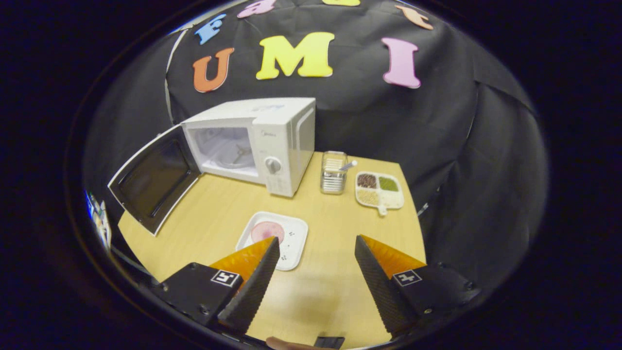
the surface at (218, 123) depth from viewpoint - 34.3 centimeters
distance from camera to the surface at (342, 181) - 46.8 centimeters
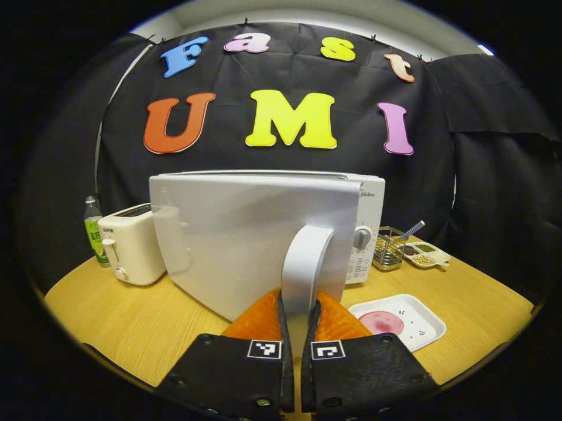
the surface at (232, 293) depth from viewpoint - 17.2 centimeters
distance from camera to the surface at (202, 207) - 16.1 centimeters
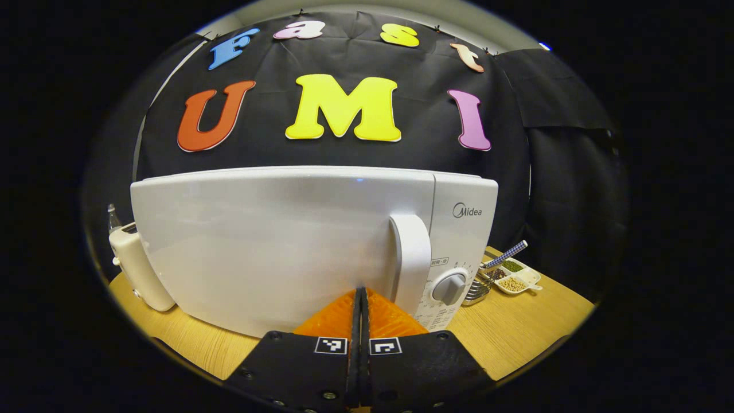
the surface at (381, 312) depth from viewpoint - 9.8 centimeters
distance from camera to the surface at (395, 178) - 11.3 centimeters
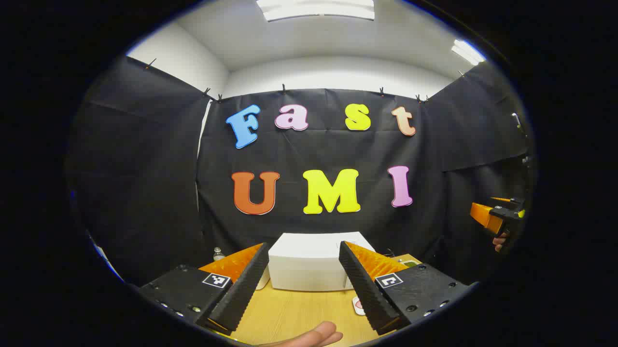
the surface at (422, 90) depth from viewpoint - 97.5 centimeters
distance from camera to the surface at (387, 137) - 88.0 centimeters
